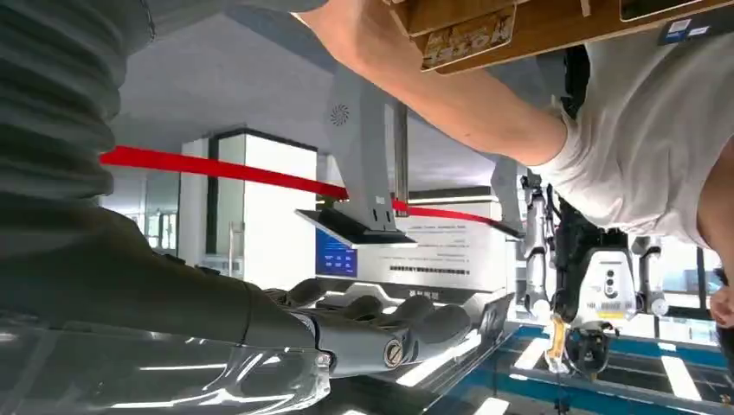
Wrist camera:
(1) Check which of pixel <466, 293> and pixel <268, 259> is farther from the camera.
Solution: pixel <466, 293>
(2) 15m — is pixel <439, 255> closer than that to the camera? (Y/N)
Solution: Y
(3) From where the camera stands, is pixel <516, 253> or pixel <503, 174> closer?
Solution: pixel <503, 174>
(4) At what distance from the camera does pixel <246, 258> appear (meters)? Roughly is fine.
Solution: 3.3
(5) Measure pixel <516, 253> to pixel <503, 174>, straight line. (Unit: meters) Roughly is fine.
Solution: 4.4
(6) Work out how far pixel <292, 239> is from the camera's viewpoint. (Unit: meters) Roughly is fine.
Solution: 3.7
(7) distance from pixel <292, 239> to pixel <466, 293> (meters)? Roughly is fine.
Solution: 4.9
